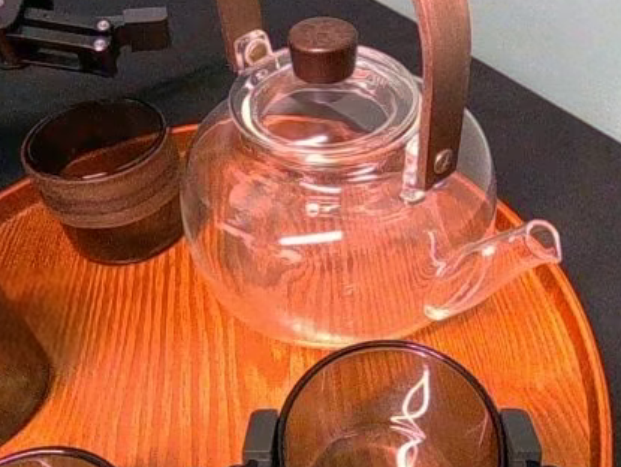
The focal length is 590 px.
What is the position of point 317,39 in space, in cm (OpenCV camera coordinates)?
(0.3, -7.2, 22.0)

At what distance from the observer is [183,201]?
0.884 feet

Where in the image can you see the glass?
(389, 403)

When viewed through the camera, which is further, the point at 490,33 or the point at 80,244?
the point at 490,33

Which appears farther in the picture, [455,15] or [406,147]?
[406,147]

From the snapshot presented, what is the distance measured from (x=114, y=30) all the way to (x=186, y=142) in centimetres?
10.8

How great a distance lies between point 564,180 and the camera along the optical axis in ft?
1.111

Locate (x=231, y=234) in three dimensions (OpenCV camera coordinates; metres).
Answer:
(-0.031, 0.000, 0.243)

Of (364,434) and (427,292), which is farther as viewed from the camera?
(427,292)

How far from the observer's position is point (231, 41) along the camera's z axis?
269 mm

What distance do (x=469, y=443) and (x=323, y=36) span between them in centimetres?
15.2

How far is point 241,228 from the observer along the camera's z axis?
9.41 inches

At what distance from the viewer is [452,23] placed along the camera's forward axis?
0.565ft

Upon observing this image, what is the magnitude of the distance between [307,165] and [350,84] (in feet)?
0.127

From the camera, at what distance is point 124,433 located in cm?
24.6

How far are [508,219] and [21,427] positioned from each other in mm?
241

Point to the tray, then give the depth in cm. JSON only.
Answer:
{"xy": [563, 336], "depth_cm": 25.6}

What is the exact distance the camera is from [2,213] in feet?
1.128

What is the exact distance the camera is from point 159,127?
0.312 metres
